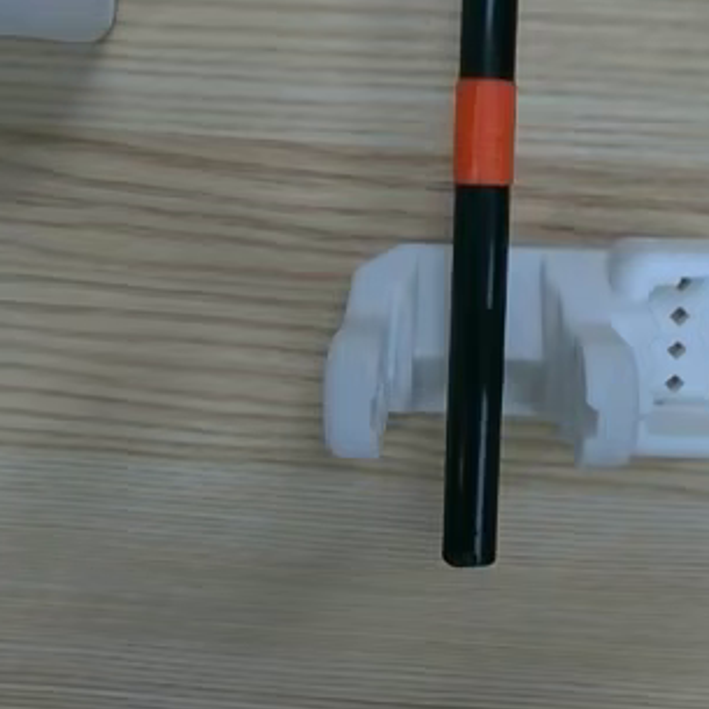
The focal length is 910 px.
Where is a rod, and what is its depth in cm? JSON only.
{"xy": [463, 391], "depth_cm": 18.9}
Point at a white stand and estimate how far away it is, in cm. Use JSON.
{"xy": [614, 328], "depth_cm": 18.8}
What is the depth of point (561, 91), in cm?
21.4
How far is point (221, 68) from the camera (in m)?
0.21
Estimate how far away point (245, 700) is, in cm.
24.2
